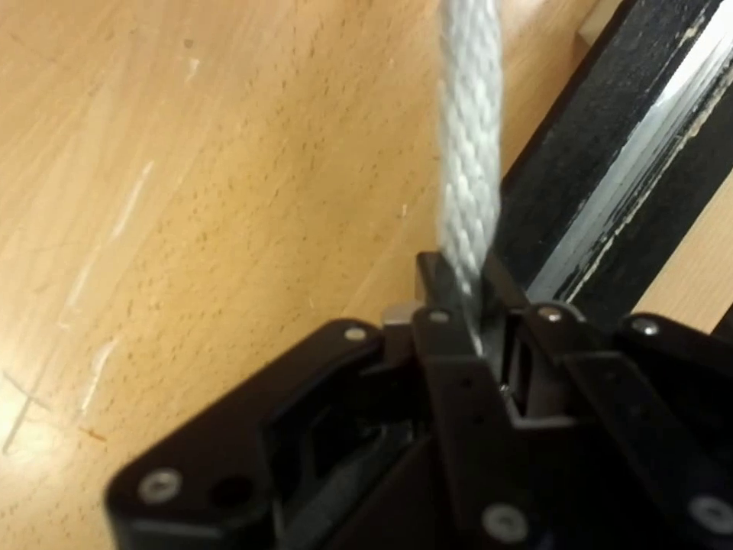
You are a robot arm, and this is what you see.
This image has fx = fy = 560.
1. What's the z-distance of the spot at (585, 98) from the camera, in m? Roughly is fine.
~0.18 m
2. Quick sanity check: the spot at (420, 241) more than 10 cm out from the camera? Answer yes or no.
yes
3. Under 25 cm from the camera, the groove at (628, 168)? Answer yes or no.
yes
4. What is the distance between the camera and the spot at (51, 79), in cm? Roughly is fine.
~21 cm
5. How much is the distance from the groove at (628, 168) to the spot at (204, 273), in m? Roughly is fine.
~0.17 m
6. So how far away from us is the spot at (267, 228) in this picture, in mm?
~236 mm
